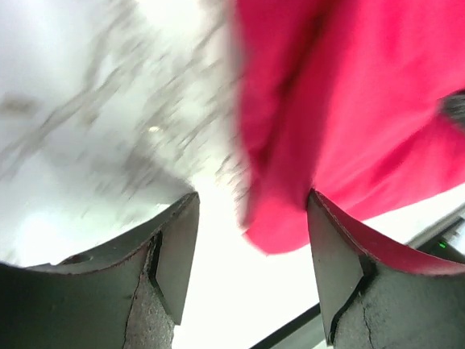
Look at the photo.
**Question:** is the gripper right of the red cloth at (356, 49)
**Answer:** no

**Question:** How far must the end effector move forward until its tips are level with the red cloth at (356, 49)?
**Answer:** 25 mm along the approach axis.

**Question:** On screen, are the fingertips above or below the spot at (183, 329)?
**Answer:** The fingertips appear above the spot at (183, 329) in the picture.

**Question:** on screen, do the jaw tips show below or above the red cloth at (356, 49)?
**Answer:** In the picture, the jaw tips are below the red cloth at (356, 49).

